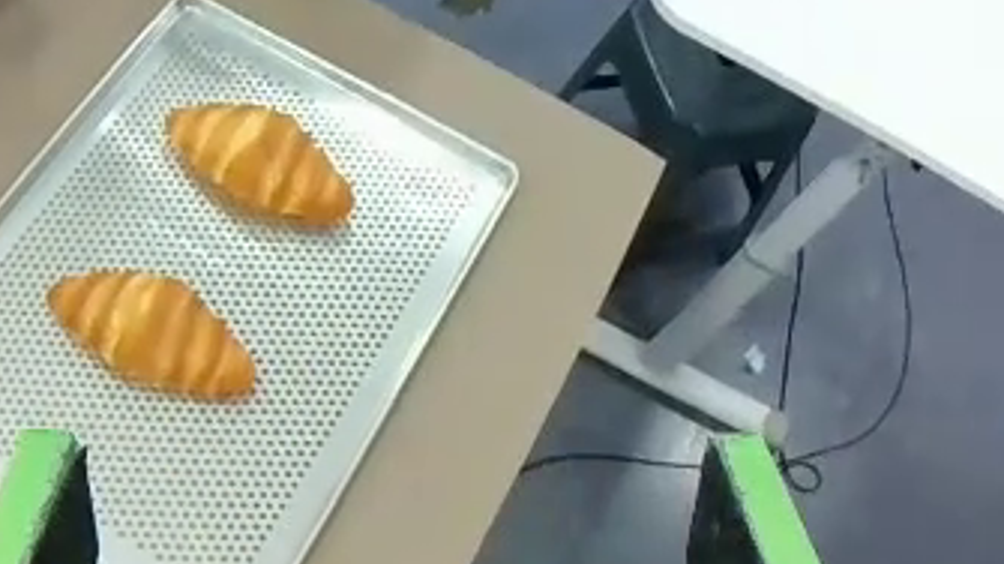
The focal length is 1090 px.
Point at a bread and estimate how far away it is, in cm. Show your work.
Pixel: (142, 325)
Opposite edges: (93, 273), (218, 398)
Apparent span = √((218 − 93)² + (398 − 273)²) = 177 px
Actual span ≈ 11.5 cm
Depth = focal length × actual span ÷ apparent span = 1090 × 11.5 ÷ 177 = 70.8 cm
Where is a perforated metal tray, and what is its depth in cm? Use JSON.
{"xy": [214, 493], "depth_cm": 66.4}
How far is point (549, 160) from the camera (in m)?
0.832
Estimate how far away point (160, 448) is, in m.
0.674
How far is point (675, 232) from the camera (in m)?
1.818
